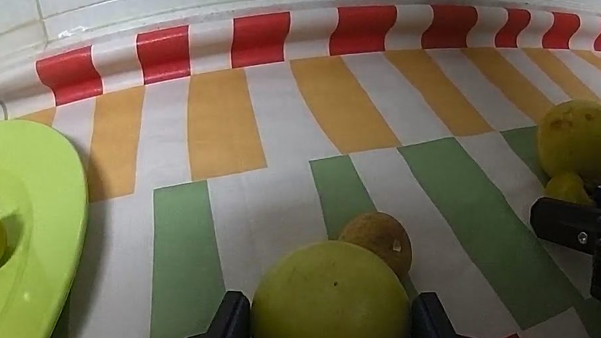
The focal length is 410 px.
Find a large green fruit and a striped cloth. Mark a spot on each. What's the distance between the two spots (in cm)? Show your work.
Large green fruit: pixel (332, 332), depth ≈ 9.9 cm
Striped cloth: pixel (216, 119), depth ≈ 22.9 cm
Gap across the image ≈ 10.4 cm
Depth gap = 22.9 − 9.9 = 13.0 cm
Distance = √(gap across the image² + depth gap²) = √(10.4² + 13.0²) = 16.6 cm
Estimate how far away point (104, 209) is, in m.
0.18
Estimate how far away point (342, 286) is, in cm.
10.3
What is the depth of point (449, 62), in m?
0.29
